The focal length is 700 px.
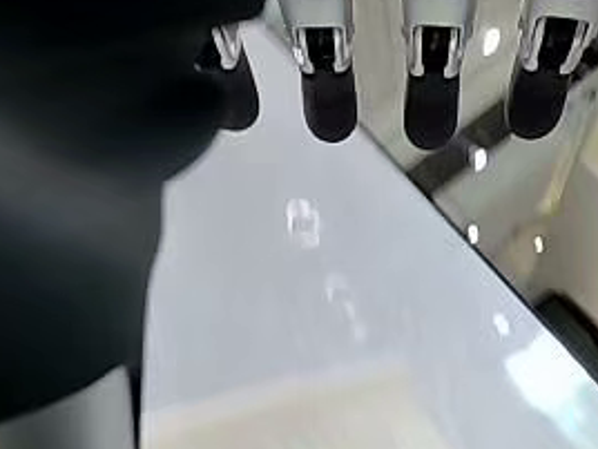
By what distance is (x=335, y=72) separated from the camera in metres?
0.175

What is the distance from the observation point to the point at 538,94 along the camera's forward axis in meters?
0.167

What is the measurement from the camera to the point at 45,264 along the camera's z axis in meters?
0.070

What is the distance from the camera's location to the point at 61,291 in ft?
0.234

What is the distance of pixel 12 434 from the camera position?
0.072 meters

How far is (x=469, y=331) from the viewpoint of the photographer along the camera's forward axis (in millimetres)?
717

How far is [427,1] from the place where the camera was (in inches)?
6.20

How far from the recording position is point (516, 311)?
723 mm

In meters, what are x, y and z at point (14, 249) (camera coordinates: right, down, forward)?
(-0.026, 0.002, 0.068)

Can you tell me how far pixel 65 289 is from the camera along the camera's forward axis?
7.2 cm
